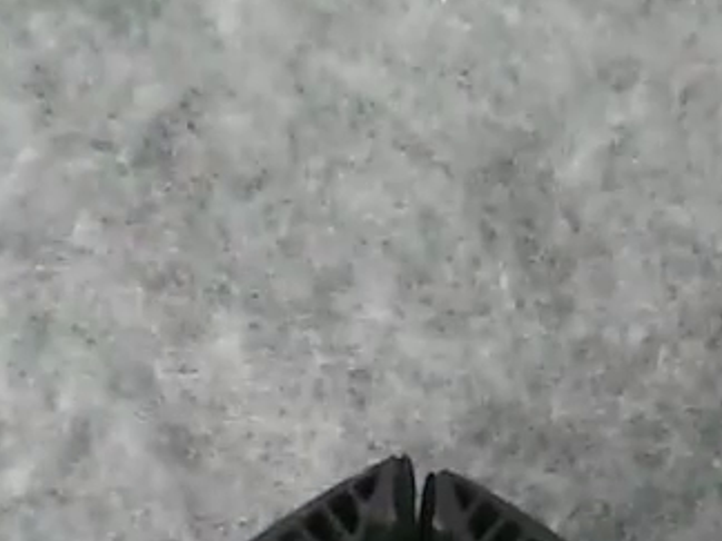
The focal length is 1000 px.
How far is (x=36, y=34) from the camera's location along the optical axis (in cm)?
16.2

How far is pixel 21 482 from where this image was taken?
0.147 m

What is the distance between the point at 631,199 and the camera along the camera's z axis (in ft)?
0.476

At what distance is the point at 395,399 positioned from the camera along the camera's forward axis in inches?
5.63

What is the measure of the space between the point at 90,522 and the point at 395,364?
0.048 m

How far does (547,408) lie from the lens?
140 mm

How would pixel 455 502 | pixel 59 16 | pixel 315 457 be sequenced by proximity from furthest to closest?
pixel 59 16 → pixel 315 457 → pixel 455 502

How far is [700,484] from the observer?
0.134m

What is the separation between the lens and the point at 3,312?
0.502 ft

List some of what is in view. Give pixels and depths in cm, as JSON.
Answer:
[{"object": "grey carpet", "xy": [696, 134], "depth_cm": 14.6}]

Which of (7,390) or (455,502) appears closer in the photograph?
(455,502)

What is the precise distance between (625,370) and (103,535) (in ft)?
0.251

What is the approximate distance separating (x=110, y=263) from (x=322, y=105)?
0.039 meters

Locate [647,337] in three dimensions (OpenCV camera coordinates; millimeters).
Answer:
(41, 9, 140)

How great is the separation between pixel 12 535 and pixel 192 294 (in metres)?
0.041

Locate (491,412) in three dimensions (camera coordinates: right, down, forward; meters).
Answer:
(0.018, 0.020, 0.141)

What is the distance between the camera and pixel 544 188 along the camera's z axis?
0.484 feet

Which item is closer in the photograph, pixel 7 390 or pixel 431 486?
pixel 431 486
